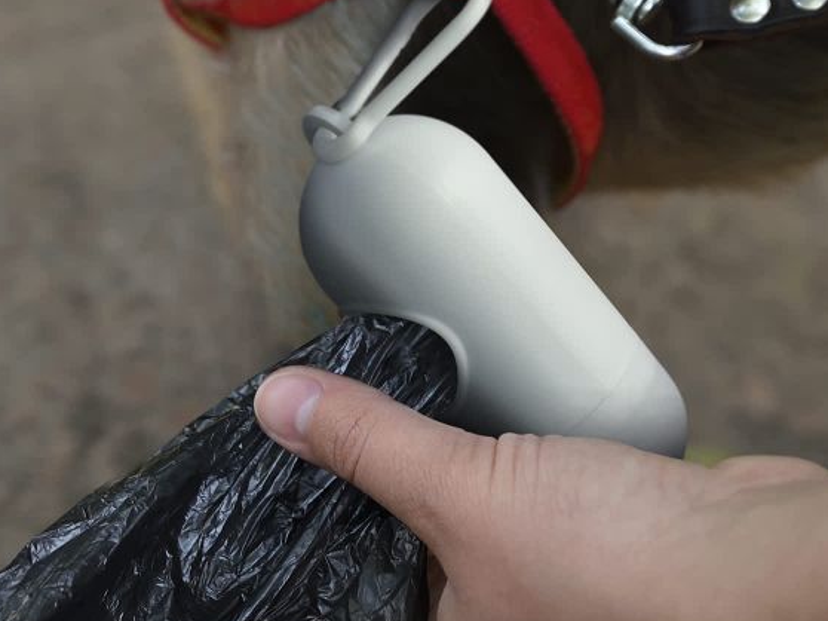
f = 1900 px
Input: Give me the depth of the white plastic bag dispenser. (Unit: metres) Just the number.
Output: 0.336
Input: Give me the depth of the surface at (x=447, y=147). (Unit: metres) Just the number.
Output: 0.341
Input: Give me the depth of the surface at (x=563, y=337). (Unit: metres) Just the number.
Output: 0.337
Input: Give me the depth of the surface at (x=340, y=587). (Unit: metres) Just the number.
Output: 0.321
